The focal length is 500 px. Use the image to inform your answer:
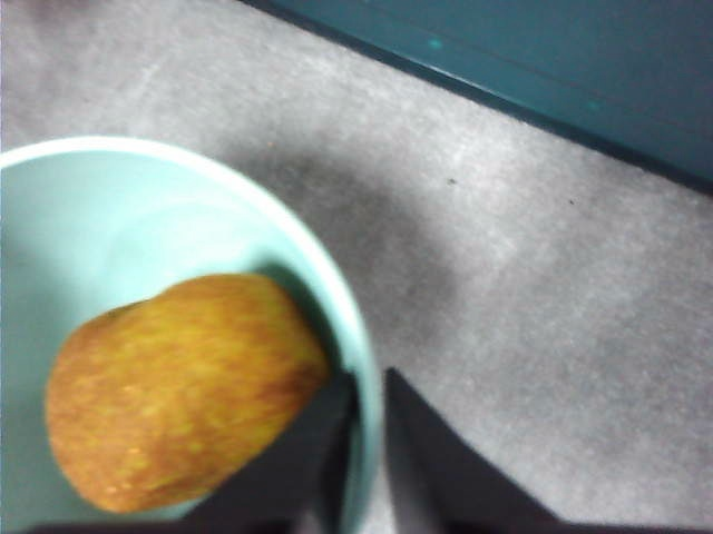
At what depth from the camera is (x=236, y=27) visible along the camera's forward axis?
0.168 meters

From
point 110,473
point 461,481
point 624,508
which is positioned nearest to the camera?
point 461,481

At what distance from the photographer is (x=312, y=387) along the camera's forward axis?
11.9 centimetres

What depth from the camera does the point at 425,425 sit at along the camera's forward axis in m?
0.091

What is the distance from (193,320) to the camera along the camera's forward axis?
0.115 meters

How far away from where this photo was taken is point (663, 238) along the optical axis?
0.140 m

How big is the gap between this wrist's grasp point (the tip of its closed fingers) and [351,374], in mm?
10

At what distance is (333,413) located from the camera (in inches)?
3.84

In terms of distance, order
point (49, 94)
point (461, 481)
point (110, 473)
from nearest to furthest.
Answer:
point (461, 481) → point (110, 473) → point (49, 94)

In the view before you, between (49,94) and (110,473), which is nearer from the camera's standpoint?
(110,473)

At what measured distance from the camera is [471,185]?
0.151 m

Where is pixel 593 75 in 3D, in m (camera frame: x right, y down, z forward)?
(0.065, -0.054, 0.144)

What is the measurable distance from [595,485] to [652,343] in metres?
0.042

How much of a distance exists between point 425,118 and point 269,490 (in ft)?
0.385

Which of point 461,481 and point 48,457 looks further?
point 48,457

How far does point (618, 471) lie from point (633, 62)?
11.3 centimetres

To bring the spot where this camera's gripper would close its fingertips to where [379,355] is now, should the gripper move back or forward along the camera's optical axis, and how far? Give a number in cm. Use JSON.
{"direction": "forward", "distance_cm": 2.8}

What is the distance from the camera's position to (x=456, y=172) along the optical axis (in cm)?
15.2

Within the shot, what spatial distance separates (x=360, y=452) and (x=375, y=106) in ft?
0.338

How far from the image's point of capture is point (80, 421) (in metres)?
0.113

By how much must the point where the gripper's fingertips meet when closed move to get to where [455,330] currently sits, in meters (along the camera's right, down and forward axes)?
(0.025, -0.010, 0.025)

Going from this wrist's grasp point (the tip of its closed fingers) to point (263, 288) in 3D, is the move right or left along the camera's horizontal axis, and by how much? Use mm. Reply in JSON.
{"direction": "left", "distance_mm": 27}

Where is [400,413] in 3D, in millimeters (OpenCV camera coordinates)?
(7, 29, 97)

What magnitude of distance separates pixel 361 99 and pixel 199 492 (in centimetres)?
11.9

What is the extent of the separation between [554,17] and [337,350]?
11.5 centimetres

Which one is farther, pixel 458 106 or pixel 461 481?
pixel 458 106

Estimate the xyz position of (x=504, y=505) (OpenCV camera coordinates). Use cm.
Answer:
(1.9, 3.3, 6.8)
